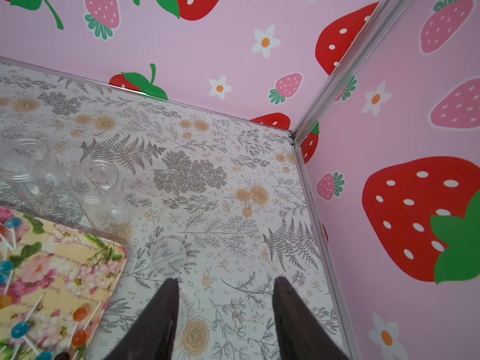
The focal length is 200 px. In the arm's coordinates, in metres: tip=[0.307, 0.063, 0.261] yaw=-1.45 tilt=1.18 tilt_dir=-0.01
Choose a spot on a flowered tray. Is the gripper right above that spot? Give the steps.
Flowered tray: at (72, 268)
Spot straight below the gripper: (173, 333)
Gap right in the picture ≈ -0.152 m
Gap up in the picture ≈ 0.066 m
Picture right, in the arm's axes = (cos(yaw), sin(yaw)) = (cos(-1.45), sin(-1.45)) = (0.121, -0.993)
Picture up, in the arm's axes = (-sin(yaw), cos(yaw)) = (0.993, 0.121)
Move = gap right × picture right + gap up × picture up = -0.152 × (0.121, -0.993) + 0.066 × (0.993, 0.121) = (0.047, 0.159) m
Goal = tip + move = (0.307, 0.063) + (0.047, 0.159) = (0.354, 0.222) m
Distance to move = √(0.047² + 0.159²) = 0.166 m
Lined up (within 0.02 m)? 0.166 ≥ 0.02, so no
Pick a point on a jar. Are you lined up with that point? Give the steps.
Jar: at (96, 184)
Spot straight below the gripper: (173, 333)
Gap right in the picture ≈ -0.124 m
Gap up in the picture ≈ 0.126 m
Picture right, in the arm's axes = (cos(yaw), sin(yaw)) = (cos(-1.45), sin(-1.45)) = (0.121, -0.993)
Picture up, in the arm's axes = (-sin(yaw), cos(yaw)) = (0.993, 0.121)
Move = gap right × picture right + gap up × picture up = -0.124 × (0.121, -0.993) + 0.126 × (0.993, 0.121) = (0.110, 0.138) m
Goal = tip + move = (0.307, 0.063) + (0.110, 0.138) = (0.417, 0.201) m
Distance to move = √(0.110² + 0.138²) = 0.176 m
Lined up (within 0.02 m)? 0.176 ≥ 0.02, so no
